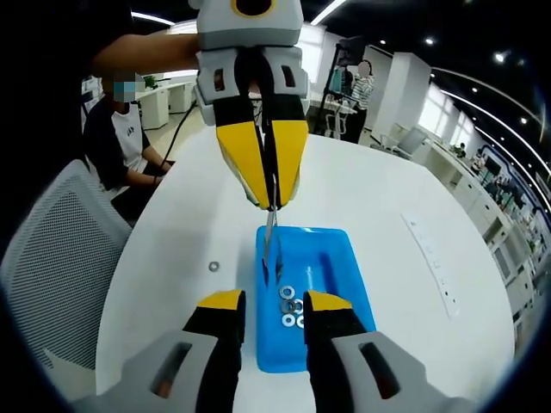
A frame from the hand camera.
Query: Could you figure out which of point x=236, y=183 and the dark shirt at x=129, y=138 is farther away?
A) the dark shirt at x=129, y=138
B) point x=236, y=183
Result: A)
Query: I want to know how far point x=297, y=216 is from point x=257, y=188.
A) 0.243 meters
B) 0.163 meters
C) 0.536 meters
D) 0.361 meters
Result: A)
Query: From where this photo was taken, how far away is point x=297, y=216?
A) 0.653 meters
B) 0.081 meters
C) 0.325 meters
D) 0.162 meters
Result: C)
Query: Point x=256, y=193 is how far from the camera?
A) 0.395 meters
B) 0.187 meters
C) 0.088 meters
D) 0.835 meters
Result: C)
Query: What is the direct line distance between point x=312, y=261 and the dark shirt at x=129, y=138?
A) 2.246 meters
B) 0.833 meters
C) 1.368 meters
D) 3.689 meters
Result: B)
